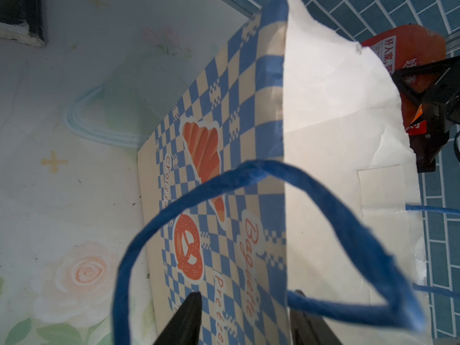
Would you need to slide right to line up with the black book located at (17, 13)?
No
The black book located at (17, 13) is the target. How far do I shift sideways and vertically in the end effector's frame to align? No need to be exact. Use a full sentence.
In the gripper frame, pointing the fingers straight at the black book located at (17, 13) calls for a shift of 24 centimetres left and 15 centimetres up.
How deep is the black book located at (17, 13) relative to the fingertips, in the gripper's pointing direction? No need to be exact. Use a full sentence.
To be level with the black book located at (17, 13), the gripper must still advance 20 centimetres.
